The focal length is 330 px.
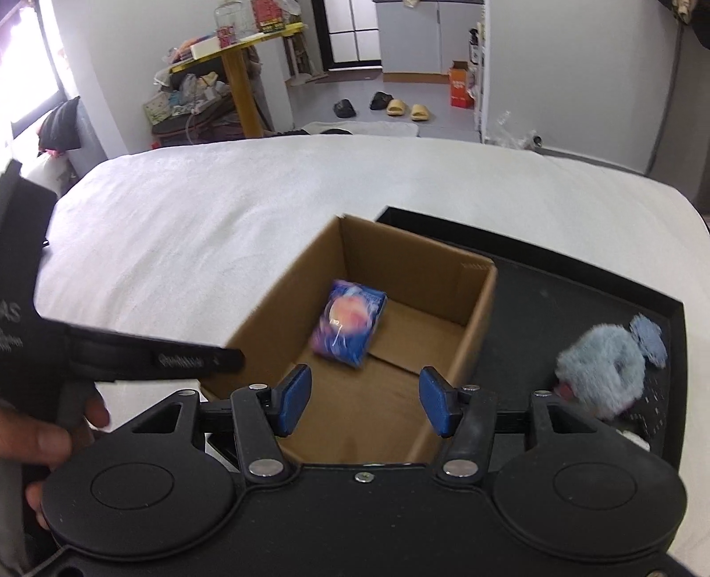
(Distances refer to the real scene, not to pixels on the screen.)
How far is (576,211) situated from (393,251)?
0.343 meters

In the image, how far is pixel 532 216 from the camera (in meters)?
0.427

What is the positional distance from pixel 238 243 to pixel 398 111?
1.650 metres

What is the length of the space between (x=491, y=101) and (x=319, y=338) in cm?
141.8

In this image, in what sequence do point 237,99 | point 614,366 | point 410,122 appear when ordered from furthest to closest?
point 410,122 → point 237,99 → point 614,366

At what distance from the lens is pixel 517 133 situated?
1.214 m

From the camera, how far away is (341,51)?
254.8 cm

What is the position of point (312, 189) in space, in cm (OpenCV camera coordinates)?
(-8.7, -16.9, 52.5)

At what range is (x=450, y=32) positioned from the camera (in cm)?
179.5

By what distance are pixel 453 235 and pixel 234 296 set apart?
0.276 m

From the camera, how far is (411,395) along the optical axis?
273mm

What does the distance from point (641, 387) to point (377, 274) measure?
27.3 centimetres

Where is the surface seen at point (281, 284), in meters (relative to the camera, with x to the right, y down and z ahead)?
(-0.064, -0.006, 0.246)

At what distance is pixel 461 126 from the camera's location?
1.608 meters

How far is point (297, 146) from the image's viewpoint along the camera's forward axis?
643 millimetres

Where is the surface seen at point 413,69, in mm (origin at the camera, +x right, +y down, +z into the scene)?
(380, -1753, 2160)

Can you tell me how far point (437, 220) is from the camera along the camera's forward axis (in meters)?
0.380

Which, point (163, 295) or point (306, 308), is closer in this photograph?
point (306, 308)

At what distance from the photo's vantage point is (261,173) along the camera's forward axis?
59.1 centimetres

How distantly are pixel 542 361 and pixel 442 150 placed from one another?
43.8cm

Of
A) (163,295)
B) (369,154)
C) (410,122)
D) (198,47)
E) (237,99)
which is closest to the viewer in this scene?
(163,295)

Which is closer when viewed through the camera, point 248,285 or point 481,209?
point 248,285

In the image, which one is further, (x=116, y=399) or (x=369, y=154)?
(x=369, y=154)
